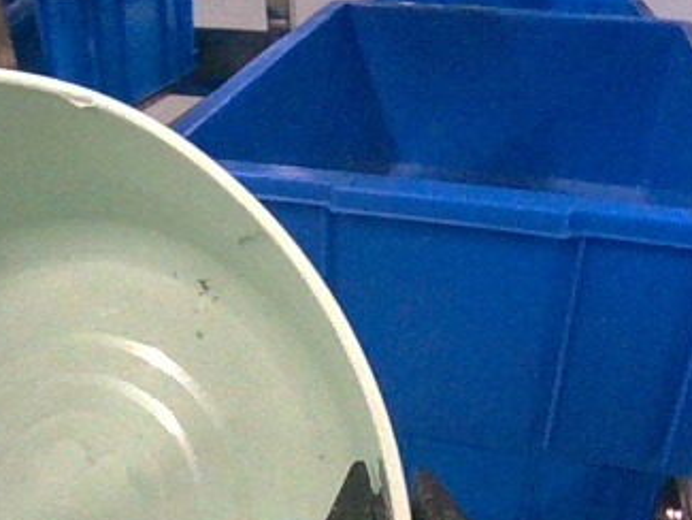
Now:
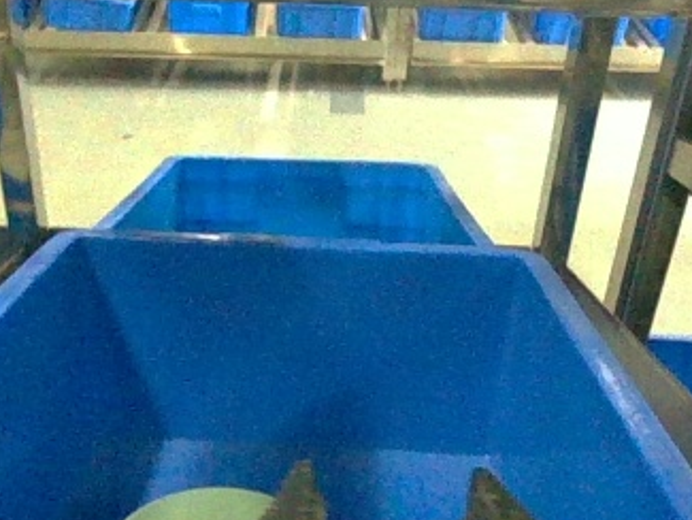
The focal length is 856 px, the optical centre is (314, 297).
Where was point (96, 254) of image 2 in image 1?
[357, 16]
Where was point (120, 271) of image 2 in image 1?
[372, 29]
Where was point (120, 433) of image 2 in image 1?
[363, 155]
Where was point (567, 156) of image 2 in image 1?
out of view
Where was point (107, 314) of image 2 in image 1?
[360, 64]
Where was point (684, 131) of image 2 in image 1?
out of view
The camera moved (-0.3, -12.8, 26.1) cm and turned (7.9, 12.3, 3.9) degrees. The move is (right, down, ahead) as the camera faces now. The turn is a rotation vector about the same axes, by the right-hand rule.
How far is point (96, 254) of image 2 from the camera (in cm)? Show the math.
Match in image 1: (357, 16)
Lens distortion: small
Without the rotation = (357, 16) rotated by (-7.9, -12.3, -3.9) degrees = (158, 143)
Parallax in y = 143 − 254 = -111 px
Pixels from centre = 143 − 297 = -154 px
Depth = (focal length × move down − pixels from centre × move ahead) ÷ parallax = (856 × (-12.8) − (-154) × 26.1) ÷ (-111) = (-10956.8 − (-4019.4)) ÷ (-111) = -6937.4 ÷ (-111) = 62.5 cm
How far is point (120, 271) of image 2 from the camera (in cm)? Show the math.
Match in image 1: (372, 29)
Lens distortion: small
Without the rotation = (372, 29) rotated by (-7.9, -12.3, -3.9) degrees = (174, 155)
Parallax in y = 155 − 271 = -116 px
Pixels from centre = 155 − 297 = -142 px
Depth = (focal length × move down − pixels from centre × move ahead) ÷ parallax = (856 × (-12.8) − (-142) × 26.1) ÷ (-116) = (-10956.8 − (-3706.2)) ÷ (-116) = -7250.6 ÷ (-116) = 62.5 cm
